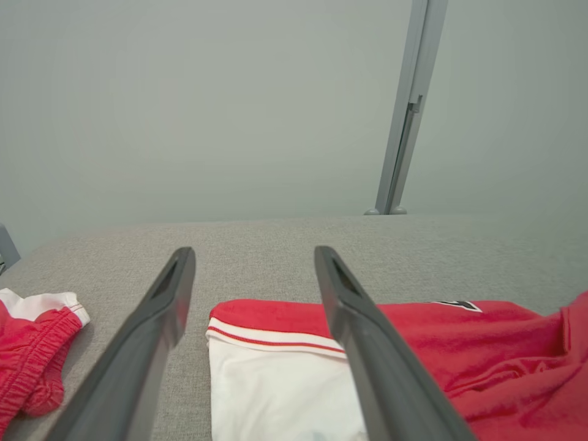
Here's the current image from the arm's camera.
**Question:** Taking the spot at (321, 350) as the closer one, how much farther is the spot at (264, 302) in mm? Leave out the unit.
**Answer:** 45

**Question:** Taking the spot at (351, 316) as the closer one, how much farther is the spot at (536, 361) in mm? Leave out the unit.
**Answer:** 134

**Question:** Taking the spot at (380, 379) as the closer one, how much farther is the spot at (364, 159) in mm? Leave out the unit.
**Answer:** 650

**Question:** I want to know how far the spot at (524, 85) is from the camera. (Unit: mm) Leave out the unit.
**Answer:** 686

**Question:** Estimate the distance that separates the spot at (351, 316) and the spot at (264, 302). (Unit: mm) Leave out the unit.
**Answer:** 184

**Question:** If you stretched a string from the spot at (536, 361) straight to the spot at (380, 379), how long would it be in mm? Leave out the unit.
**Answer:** 219

